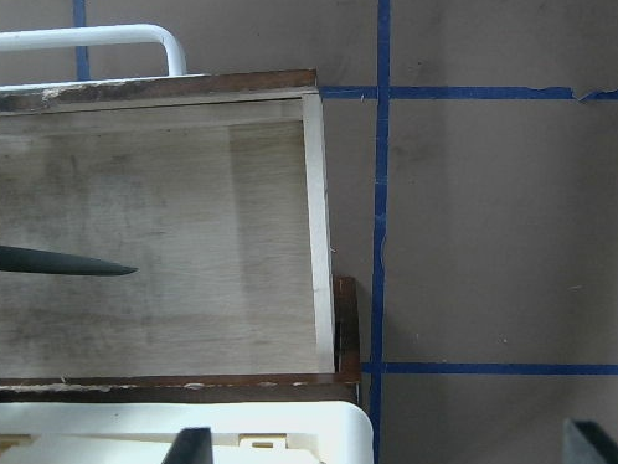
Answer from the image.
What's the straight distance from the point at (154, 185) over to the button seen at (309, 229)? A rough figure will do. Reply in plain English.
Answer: I can't answer that: there isn't a button in the photo.
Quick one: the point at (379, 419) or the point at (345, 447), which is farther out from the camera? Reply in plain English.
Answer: Of the point at (345, 447) and the point at (379, 419), the one farther from the camera is the point at (379, 419).
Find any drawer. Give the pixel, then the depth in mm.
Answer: (314, 226), 322 mm
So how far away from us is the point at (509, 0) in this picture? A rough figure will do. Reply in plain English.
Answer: Relative to the camera, the point at (509, 0) sits at a depth of 439 mm.
